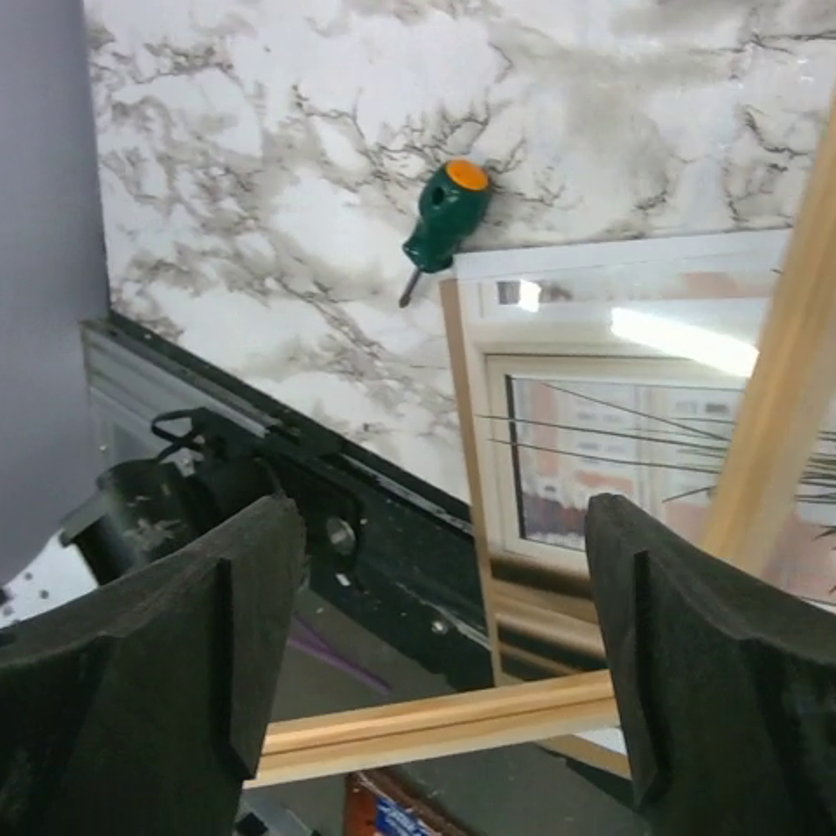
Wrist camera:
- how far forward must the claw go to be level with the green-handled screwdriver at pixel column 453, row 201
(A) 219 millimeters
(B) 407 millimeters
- A
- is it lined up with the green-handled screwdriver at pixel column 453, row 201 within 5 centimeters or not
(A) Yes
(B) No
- B
